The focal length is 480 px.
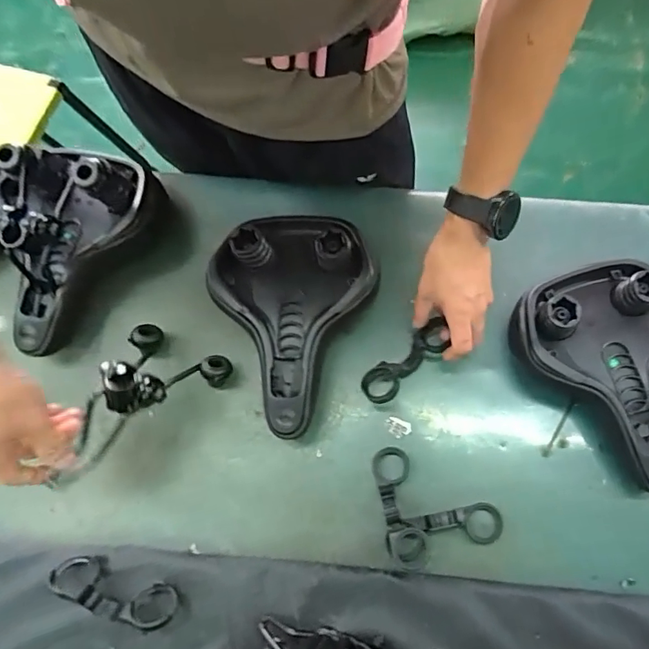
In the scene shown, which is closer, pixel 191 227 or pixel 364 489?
pixel 364 489

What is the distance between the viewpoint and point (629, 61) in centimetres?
148.1

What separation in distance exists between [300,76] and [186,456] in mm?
420

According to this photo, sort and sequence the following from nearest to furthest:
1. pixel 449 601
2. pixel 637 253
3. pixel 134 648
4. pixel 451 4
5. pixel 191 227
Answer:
1. pixel 449 601
2. pixel 134 648
3. pixel 637 253
4. pixel 191 227
5. pixel 451 4

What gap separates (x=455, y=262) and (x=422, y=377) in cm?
15.4

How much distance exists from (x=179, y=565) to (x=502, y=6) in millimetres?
587

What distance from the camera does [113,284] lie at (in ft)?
2.14

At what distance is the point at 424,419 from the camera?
1.761ft

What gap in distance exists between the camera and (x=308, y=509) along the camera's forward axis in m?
0.52

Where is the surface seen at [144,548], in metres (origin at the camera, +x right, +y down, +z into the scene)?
(-0.186, 0.243, 0.542)

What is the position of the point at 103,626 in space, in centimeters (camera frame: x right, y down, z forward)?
(-21.5, 30.4, 50.6)

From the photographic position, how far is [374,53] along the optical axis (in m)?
0.47

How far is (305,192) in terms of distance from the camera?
2.254 ft

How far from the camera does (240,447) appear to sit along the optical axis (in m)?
0.57

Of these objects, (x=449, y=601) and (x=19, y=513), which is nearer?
(x=449, y=601)

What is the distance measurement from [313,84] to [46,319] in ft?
1.31

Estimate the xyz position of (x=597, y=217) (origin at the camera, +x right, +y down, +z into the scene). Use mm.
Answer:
(364, -142, 600)

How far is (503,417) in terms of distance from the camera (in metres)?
0.52

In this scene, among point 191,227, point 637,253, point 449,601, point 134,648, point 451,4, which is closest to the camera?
point 449,601

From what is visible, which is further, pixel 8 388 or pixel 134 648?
pixel 134 648

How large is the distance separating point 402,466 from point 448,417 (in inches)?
2.99

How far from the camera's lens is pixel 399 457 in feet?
1.72

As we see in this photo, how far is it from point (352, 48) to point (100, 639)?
24.00 inches
